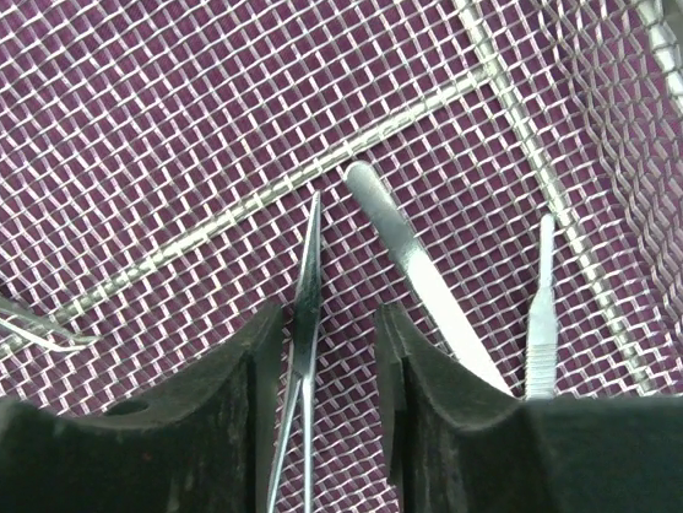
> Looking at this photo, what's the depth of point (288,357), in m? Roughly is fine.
About 0.16 metres from the camera.
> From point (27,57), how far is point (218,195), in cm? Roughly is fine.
Looks like 7 centimetres.
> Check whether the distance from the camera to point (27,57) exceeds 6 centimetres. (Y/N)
Y
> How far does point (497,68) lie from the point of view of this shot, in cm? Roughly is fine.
Approximately 14 centimetres.
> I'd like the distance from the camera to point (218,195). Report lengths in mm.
146 millimetres from the camera.
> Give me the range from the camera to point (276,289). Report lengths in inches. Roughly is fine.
Approximately 6 inches.
